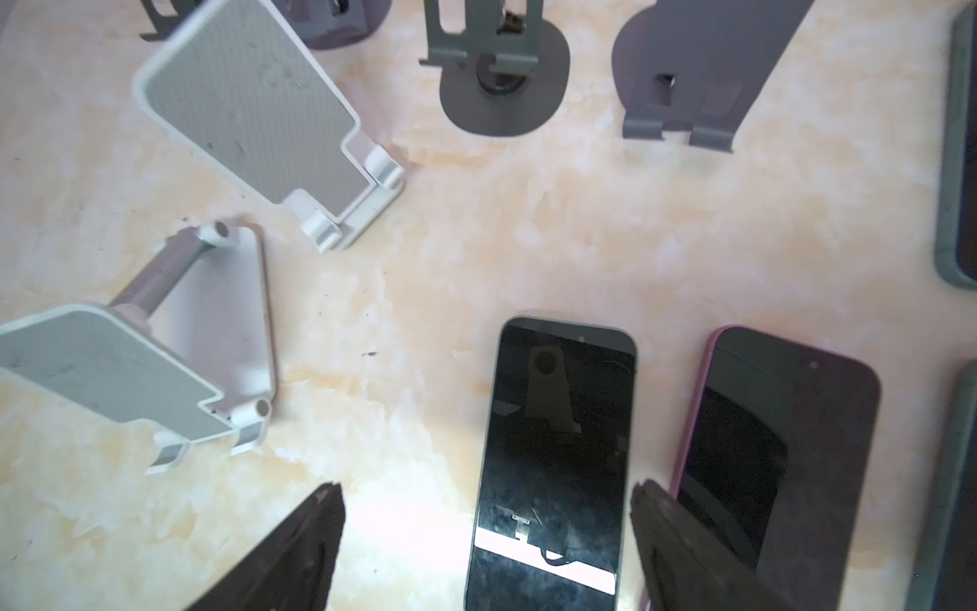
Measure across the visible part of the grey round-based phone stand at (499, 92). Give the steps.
Actual span ≈ 8.3 cm
Edge pixels: (448, 117), (569, 60)
Span in pixels = √((569 - 448)² + (117 - 60)²) = 134 px
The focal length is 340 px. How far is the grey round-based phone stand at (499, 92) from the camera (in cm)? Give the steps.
Depth = focal length × actual span / span in pixels = 340 × 8.3 / 134 = 21.1 cm
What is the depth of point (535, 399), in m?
0.18
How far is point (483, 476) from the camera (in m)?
0.18
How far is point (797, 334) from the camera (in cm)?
17.1
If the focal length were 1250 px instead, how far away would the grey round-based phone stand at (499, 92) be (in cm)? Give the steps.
Depth = focal length × actual span / span in pixels = 1250 × 8.3 / 134 = 77.4 cm
